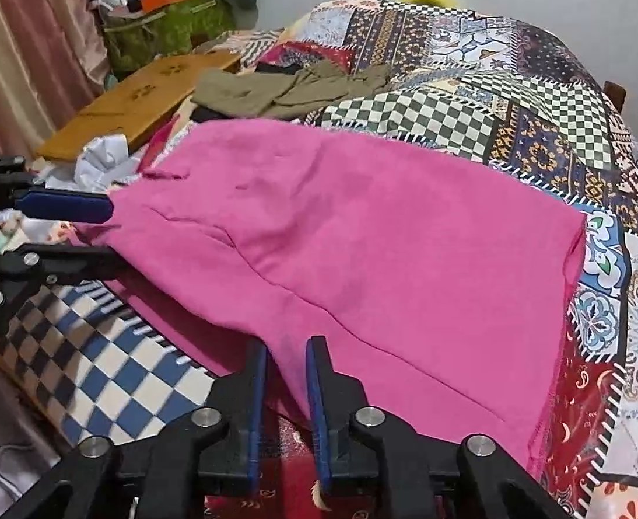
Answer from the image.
From the viewpoint, the spot at (37, 12) is farther than the spot at (421, 93) by approximately 23 in.
Of the spot at (458, 265) and the spot at (582, 246), the lower depth value goes to the spot at (458, 265).
The spot at (145, 97) sits 28 in from the camera.
The Euclidean distance from the spot at (582, 246) to the spot at (458, 265) measures 6 in.
The spot at (37, 12) lies at a distance from the spot at (421, 93) of about 70 in.
